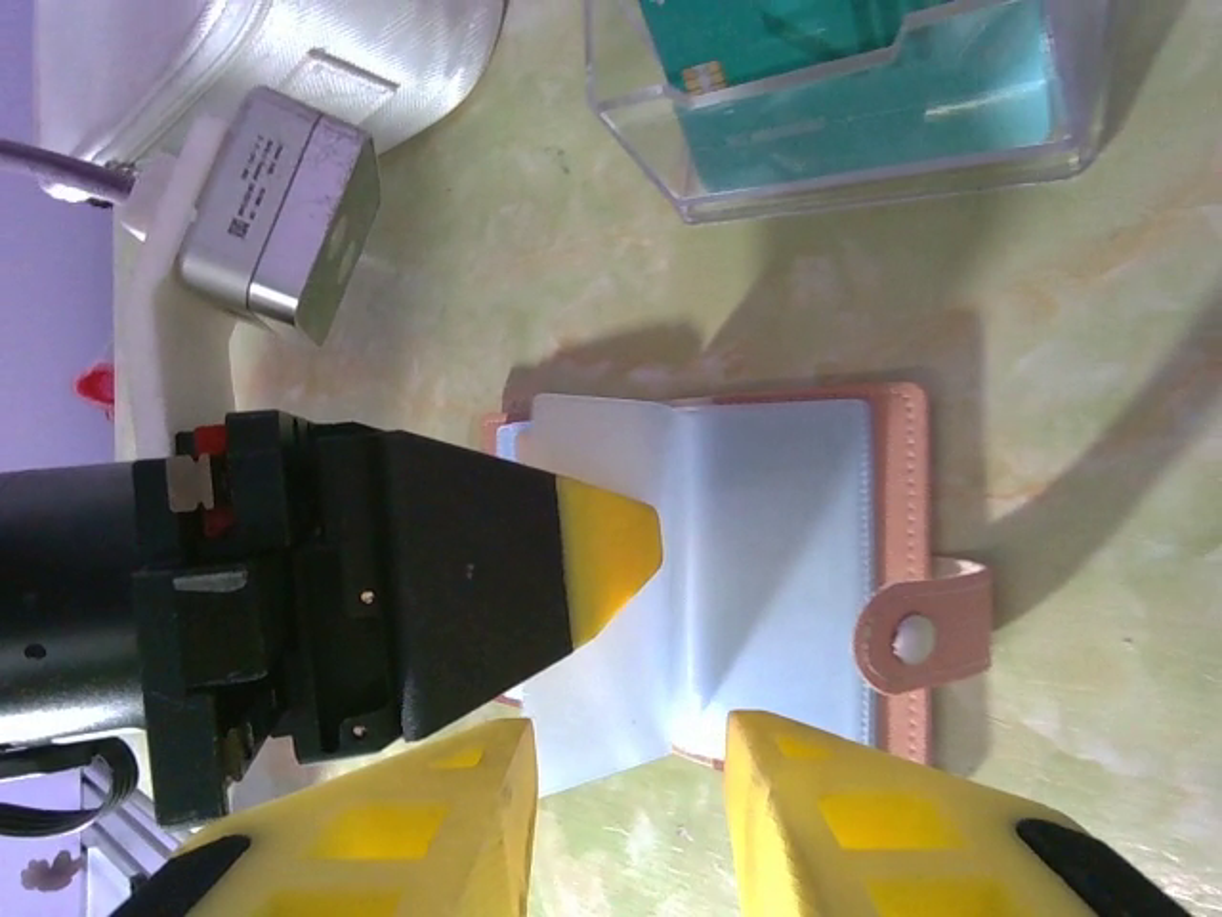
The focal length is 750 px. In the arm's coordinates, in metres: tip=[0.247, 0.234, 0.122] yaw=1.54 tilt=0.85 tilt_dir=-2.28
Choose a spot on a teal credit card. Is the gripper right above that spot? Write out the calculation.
Teal credit card: at (965, 86)
Spot straight below the gripper: (852, 663)
Gap right in the image ≈ 0.018 m
Gap up in the image ≈ 0.116 m
Image right, in the arm's axes = (cos(yaw), sin(yaw)) = (cos(1.54), sin(1.54)) = (0.031, 1.000)
Image up, in the arm's axes = (-sin(yaw), cos(yaw)) = (-1.000, 0.031)
Move = gap right · image right + gap up · image up = 0.018 · (0.031, 1.000) + 0.116 · (-1.000, 0.031) = (-0.115, 0.022) m
Target = tip + move = (0.247, 0.234) + (-0.115, 0.022) = (0.132, 0.256) m
Length of the move = √((-0.115)² + 0.022²) = 0.117 m
Lined up (within 0.02 m)? 0.117 ≥ 0.02, so no
